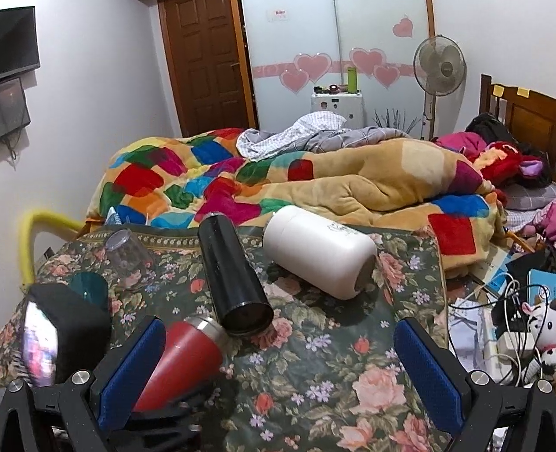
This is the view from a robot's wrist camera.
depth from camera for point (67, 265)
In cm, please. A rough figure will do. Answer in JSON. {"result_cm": 60}
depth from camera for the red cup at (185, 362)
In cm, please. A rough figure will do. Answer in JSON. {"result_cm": 19}
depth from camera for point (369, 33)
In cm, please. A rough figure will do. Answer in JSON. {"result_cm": 160}
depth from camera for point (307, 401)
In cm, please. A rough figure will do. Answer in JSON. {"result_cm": 23}
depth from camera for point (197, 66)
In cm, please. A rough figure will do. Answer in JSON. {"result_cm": 234}
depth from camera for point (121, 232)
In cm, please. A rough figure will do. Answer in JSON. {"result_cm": 38}
